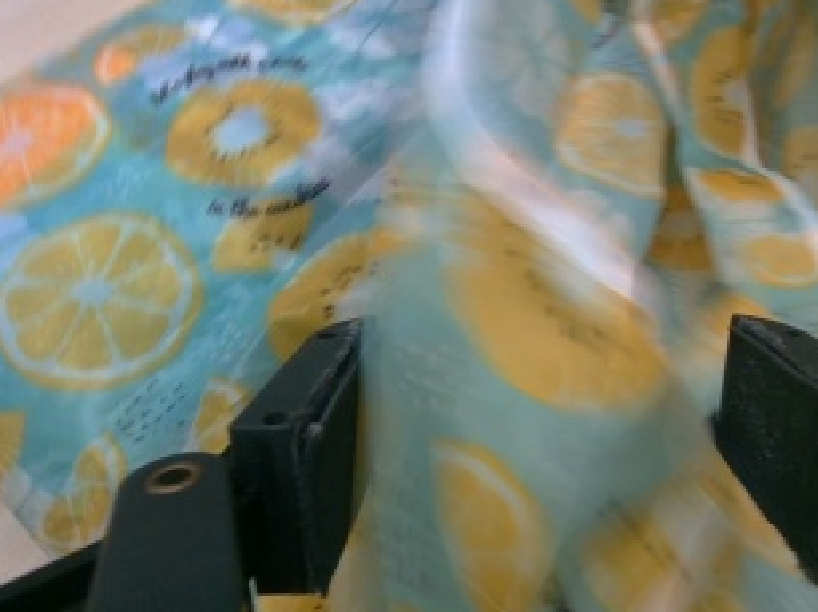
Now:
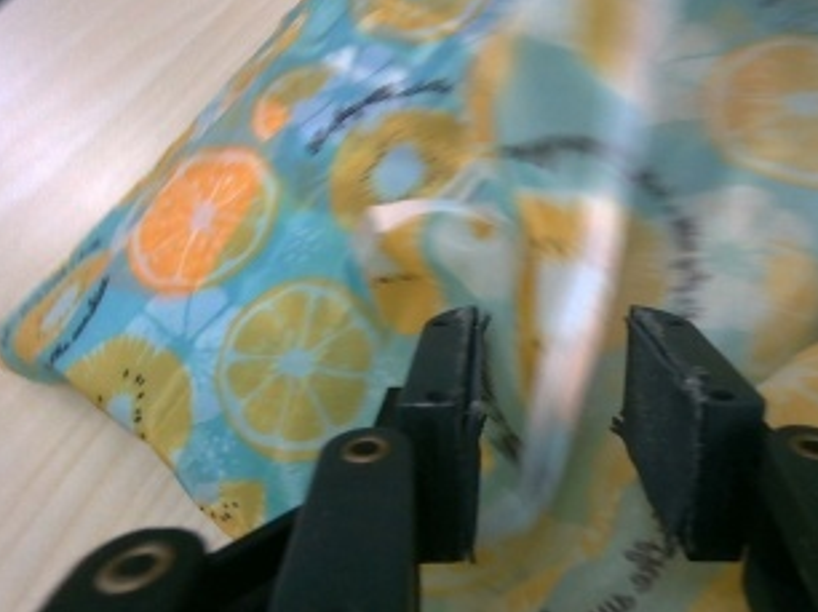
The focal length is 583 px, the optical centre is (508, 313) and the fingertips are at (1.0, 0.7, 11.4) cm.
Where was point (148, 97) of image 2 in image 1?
out of view
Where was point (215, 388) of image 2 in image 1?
out of view
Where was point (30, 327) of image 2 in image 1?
out of view
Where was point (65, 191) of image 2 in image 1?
out of view
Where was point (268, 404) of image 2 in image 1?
[49, 330]
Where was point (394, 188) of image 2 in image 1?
[233, 144]
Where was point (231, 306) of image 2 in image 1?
[30, 232]
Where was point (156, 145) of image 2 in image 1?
out of view
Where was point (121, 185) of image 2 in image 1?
out of view
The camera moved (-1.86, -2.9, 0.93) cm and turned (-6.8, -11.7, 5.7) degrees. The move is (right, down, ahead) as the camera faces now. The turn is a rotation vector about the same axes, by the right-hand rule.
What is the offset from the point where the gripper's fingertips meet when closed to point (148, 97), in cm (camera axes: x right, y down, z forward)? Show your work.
Same point in image 1: out of view, so can't triangulate
Depth ≈ 27.7 cm
Right of the camera ≈ -17.3 cm
Down from the camera ≈ -10.4 cm
Offset = (right, down, depth) - fingertips = (-17.3, -10.4, 27.7) - (1.0, 0.7, 11.4) = (-18.3, -11.1, 16.3) cm
Between the fingers? no
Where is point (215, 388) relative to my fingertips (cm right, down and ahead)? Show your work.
Same point in image 1: out of view, so can't triangulate
Depth ≈ 16.3 cm
Right of the camera = (x - centre x) * depth / focal length = (215 - 508) * 16.3 / 583 = -8.2 cm
Down from the camera = (y - centre y) * depth / focal length = (388 - 313) * 16.3 / 583 = 2.1 cm
Offset = (right, down, depth) - fingertips = (-8.2, 2.1, 16.3) - (1.0, 0.7, 11.4) = (-9.2, 1.4, 4.9) cm
Between the fingers? no
